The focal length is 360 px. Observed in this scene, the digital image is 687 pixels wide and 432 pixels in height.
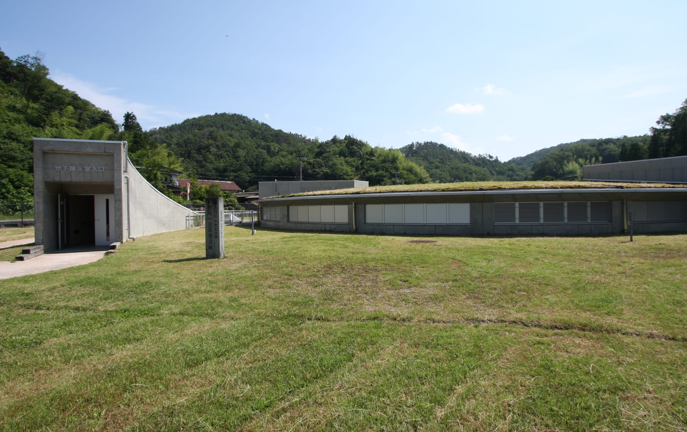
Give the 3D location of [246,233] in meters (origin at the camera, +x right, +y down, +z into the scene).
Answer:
(-6.78, 1.20, 24.57)

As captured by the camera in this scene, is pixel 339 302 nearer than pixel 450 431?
No

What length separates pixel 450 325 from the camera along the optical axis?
6078 mm

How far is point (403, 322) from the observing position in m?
6.25

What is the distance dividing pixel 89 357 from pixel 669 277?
1265 centimetres

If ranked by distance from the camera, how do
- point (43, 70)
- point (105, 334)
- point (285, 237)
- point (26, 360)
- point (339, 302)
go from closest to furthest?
point (26, 360)
point (105, 334)
point (339, 302)
point (285, 237)
point (43, 70)

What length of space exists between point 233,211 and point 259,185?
5.18 metres

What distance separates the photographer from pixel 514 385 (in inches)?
162

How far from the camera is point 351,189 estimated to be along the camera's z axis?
82.1ft

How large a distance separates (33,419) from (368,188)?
24033 millimetres

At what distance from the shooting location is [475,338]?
5.47 m

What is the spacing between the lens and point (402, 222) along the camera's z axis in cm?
2190

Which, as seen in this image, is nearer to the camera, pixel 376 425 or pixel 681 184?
pixel 376 425

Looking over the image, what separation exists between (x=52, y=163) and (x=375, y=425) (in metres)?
19.0

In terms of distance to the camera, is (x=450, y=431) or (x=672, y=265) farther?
(x=672, y=265)

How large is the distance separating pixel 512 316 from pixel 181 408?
5509 mm

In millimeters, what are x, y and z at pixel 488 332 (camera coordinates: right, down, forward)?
(2276, 1848, 5736)

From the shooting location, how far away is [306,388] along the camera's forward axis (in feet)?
13.2

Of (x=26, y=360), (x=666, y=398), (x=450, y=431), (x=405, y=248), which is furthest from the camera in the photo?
(x=405, y=248)

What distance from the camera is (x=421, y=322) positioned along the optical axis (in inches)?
245

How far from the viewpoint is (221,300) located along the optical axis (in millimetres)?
7533

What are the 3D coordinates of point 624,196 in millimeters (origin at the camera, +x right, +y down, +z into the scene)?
(15305, -1095, 19875)

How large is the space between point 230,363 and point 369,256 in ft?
27.9
